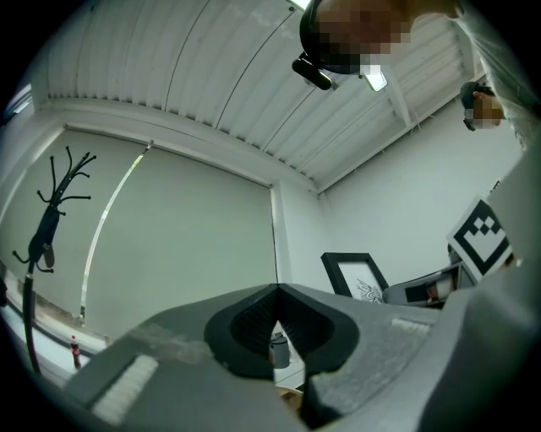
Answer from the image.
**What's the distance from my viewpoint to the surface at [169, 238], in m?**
0.87

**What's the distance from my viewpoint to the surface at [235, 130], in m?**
1.43

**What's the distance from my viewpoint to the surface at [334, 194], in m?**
2.11

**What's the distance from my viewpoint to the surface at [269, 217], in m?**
1.65

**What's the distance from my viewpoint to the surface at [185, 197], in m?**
1.10

